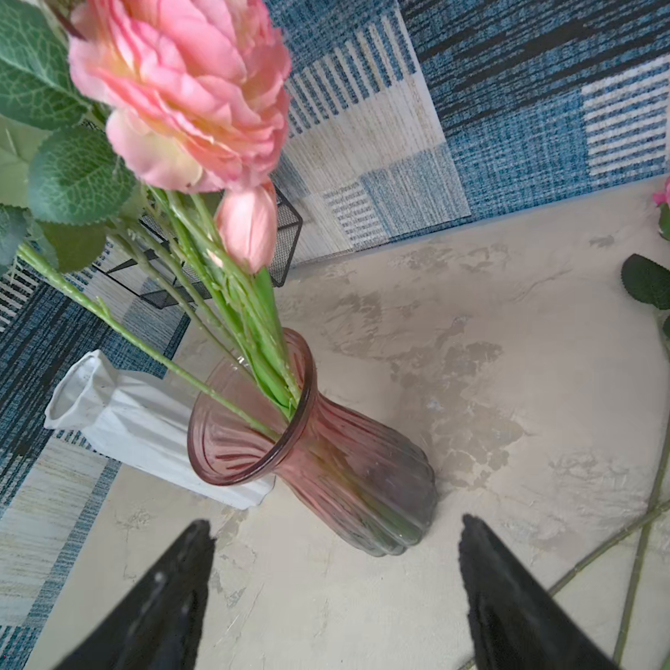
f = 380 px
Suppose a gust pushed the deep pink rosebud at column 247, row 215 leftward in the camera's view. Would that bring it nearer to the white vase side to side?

yes

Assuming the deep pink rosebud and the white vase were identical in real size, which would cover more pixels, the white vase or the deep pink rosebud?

the deep pink rosebud

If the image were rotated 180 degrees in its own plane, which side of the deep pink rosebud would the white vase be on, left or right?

right

